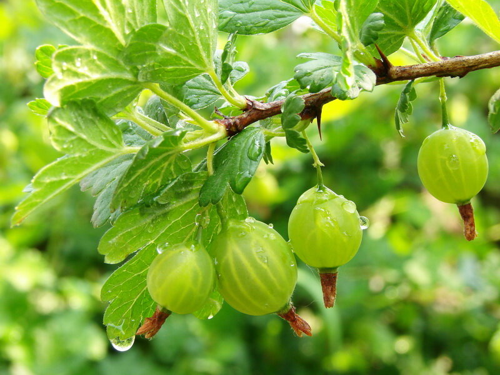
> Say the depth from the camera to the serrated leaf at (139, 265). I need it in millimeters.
164 millimeters.
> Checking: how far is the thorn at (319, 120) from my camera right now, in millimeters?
165 millimeters.
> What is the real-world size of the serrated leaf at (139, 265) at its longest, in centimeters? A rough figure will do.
4 centimeters.
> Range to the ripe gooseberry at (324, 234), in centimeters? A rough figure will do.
16 centimeters.
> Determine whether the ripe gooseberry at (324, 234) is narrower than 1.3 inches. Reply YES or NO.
YES.
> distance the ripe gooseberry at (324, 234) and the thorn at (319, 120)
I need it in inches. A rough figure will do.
1 inch.
